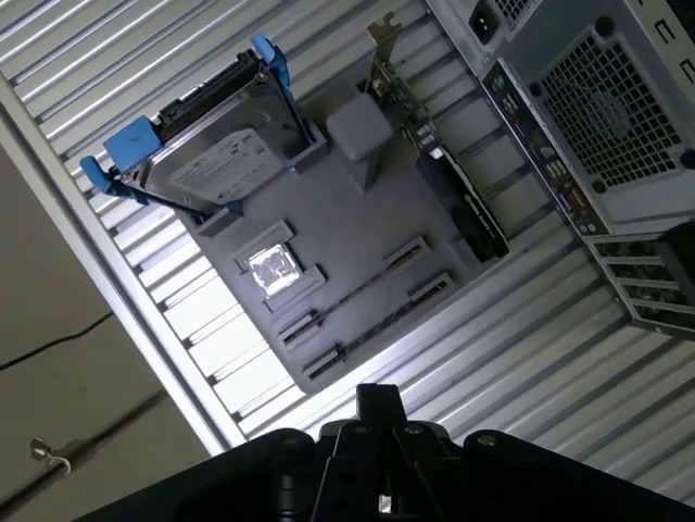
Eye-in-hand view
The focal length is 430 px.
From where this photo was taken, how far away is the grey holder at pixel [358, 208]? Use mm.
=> Close to 367 millimeters.
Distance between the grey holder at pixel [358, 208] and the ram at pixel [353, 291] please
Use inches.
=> About 2.8 inches.
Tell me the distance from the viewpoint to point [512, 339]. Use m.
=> 0.375 meters or so.
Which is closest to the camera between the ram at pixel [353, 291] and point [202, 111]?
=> Point [202, 111] is in front.
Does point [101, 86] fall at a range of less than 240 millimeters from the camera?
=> no
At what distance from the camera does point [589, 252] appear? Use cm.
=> Around 37.2 centimeters.
